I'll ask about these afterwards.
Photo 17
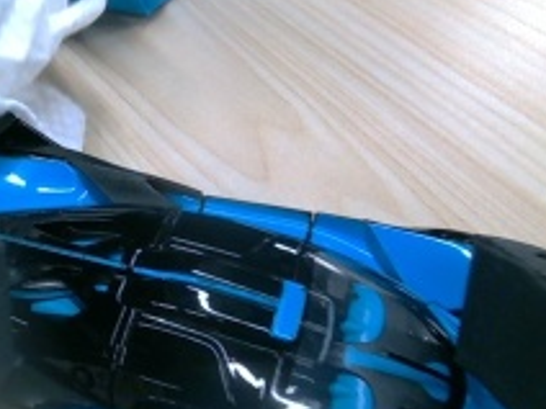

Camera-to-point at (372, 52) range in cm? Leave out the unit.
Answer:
20.3
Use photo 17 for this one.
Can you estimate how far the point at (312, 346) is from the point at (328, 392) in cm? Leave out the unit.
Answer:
0.8
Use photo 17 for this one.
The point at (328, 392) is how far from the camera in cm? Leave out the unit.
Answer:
9.6
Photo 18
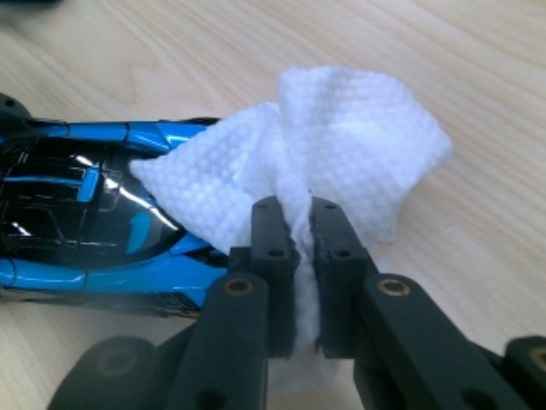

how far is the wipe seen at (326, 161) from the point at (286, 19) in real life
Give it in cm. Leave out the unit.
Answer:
11.7
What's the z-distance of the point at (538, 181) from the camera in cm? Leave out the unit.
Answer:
13.8
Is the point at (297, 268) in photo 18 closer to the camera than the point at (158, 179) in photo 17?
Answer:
yes
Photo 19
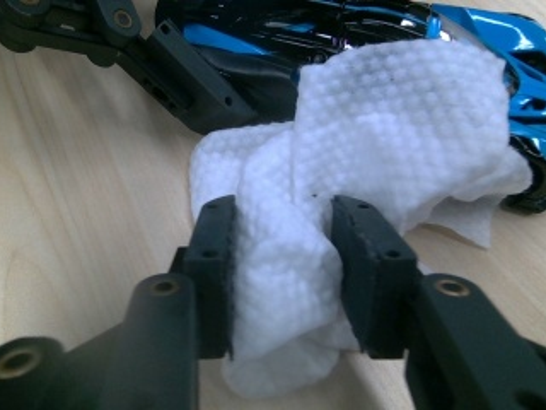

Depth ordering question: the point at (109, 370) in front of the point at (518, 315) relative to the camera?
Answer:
yes
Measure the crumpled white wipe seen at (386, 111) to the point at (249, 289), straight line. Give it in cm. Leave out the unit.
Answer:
5.2
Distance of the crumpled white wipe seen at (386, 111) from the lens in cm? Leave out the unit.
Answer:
8.9
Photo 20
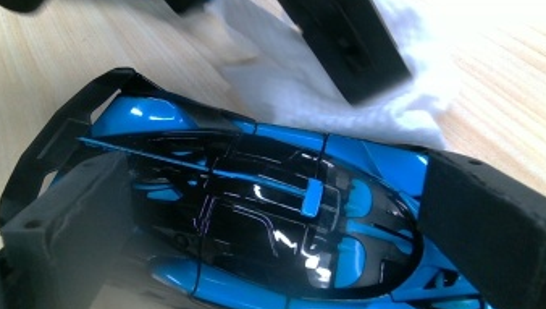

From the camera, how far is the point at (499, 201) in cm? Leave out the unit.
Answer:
6.7
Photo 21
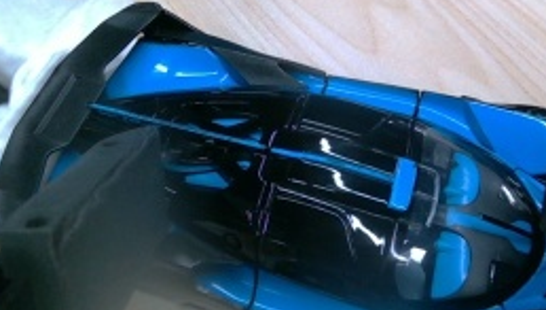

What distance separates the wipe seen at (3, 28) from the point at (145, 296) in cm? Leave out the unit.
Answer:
8.0
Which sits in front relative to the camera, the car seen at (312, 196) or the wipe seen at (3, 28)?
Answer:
car
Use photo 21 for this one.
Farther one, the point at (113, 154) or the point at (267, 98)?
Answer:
point at (267, 98)
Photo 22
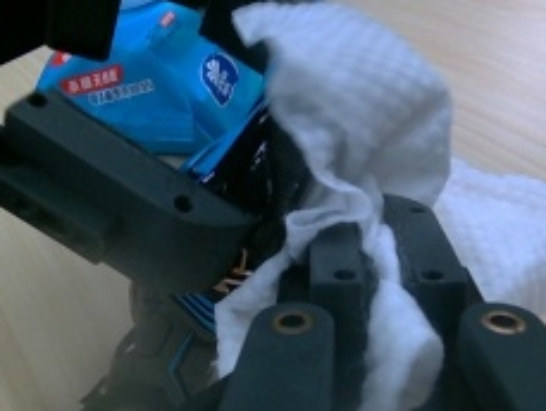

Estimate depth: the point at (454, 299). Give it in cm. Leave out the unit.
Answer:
7.6
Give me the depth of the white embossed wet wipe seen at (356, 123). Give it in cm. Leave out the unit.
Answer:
9.5
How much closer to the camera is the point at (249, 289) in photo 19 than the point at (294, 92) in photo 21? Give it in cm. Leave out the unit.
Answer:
3.5
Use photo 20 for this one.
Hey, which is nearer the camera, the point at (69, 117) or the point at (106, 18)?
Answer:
point at (69, 117)
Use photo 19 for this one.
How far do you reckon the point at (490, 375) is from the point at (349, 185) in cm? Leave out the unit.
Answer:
5.1
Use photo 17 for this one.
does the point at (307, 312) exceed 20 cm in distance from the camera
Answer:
no
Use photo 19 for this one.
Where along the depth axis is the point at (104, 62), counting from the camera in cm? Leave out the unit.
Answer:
11.0
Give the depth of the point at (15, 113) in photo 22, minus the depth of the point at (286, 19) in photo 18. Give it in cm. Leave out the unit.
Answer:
-10.4
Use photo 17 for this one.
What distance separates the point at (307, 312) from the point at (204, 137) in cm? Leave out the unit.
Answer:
8.7
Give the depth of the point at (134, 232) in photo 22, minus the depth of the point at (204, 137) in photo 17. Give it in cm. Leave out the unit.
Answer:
-8.8
